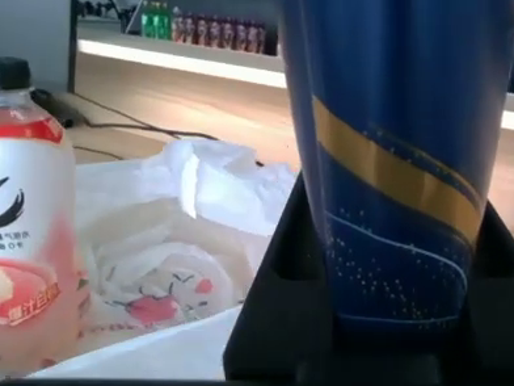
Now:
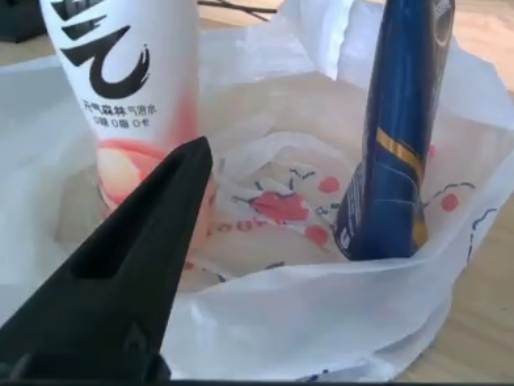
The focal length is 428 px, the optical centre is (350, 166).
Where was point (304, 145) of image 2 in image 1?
[185, 254]
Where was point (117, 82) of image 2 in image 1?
out of view
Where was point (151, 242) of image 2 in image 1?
on the gripper
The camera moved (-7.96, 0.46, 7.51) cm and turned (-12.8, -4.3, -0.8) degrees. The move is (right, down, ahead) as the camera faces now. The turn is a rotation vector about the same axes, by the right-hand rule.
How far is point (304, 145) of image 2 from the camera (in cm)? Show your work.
Match in image 1: (185, 254)
Lens distortion: small
Without the rotation = (185, 254) rotated by (12.8, 4.3, 0.8) degrees = (223, 154)
Shift in x = 223 − 304 = -81 px
Pixels from centre = 223 − 350 = -127 px
Depth = (focal length × move right − pixels from centre × move ahead) ÷ shift = (428 × (-7.96) − (-127) × 7.51) ÷ (-81) = (-3406.88 − (-953.77)) ÷ (-81) = -2453.11 ÷ (-81) = 30.3 cm
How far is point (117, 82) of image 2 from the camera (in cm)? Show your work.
Match in image 1: out of view, so can't triangulate
Depth ≈ 14.9 cm
